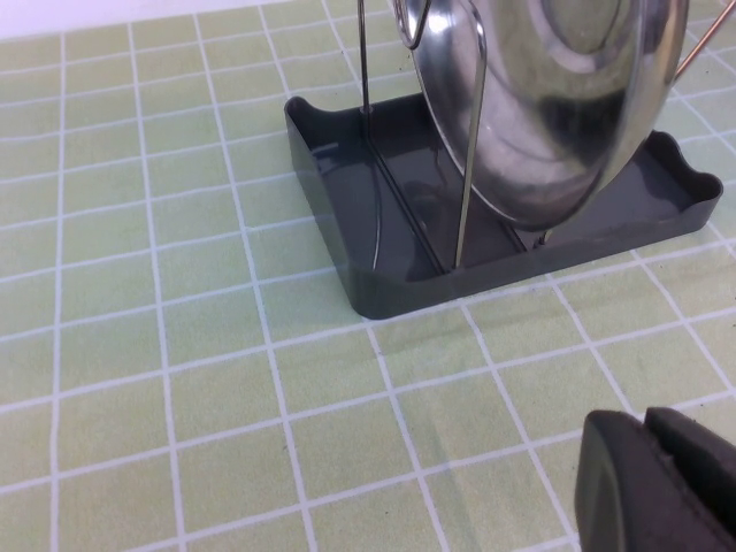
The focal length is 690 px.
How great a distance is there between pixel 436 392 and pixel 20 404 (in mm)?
195

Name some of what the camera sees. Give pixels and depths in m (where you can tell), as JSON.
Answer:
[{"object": "lid", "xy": [552, 114], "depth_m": 0.312}, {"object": "rack", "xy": [345, 220]}]

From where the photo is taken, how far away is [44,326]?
1.176ft

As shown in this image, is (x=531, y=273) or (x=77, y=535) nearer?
(x=77, y=535)

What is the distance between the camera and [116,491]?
29.7 cm

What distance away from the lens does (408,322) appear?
0.350 metres

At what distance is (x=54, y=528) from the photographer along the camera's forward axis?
0.943 ft

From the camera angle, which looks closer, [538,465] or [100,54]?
[538,465]

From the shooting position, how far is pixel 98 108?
1.594ft

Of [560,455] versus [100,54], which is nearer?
[560,455]

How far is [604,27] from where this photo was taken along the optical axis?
0.874ft

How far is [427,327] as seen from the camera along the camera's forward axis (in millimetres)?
348

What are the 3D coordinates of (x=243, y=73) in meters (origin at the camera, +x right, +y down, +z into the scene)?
(-0.088, -0.155, 0.509)

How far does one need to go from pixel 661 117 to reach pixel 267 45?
288mm

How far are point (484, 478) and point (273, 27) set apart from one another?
1.321ft

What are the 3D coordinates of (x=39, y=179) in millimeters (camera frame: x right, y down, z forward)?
(-202, -66, 436)

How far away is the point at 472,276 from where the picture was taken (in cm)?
34.6

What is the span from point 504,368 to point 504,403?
0.062 ft
